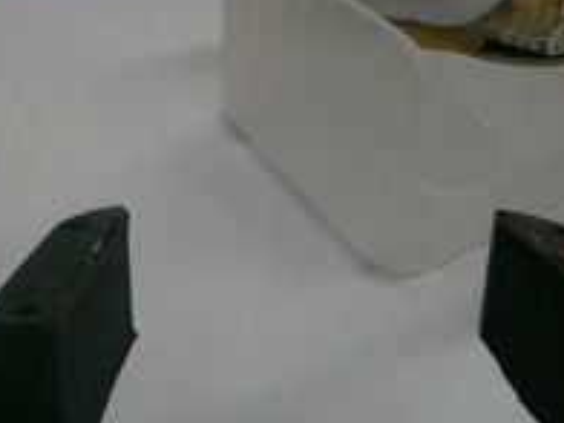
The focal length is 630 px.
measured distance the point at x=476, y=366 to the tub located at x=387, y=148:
8 centimeters
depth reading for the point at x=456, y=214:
22 centimeters
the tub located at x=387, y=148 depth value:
20 centimeters
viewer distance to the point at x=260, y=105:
26 centimeters
